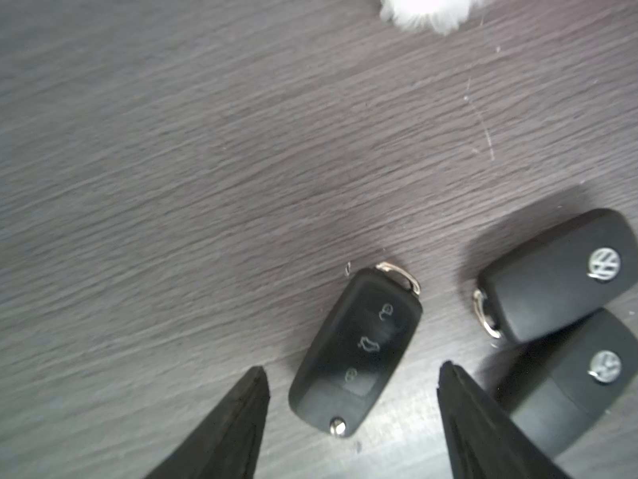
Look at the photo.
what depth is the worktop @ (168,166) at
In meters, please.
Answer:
0.120 m
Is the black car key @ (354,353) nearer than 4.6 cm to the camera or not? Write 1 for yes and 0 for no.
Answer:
0
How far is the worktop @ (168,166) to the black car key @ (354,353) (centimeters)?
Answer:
10.5 cm
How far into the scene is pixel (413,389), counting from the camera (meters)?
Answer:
0.118 m
